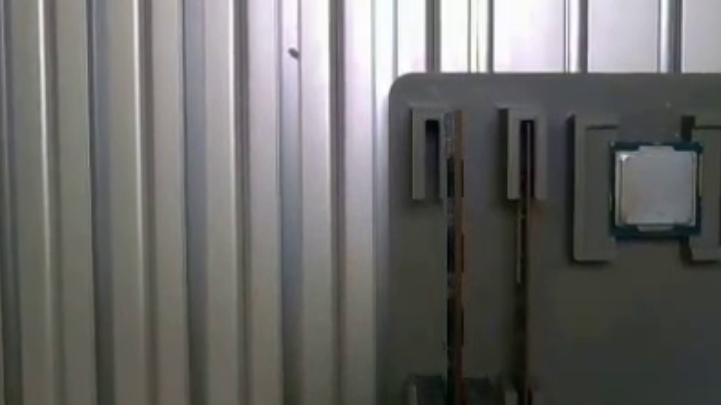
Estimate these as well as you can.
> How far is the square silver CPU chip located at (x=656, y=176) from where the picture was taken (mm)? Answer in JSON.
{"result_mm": 280}
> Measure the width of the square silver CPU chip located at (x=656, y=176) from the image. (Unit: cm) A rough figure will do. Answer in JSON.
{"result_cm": 3}
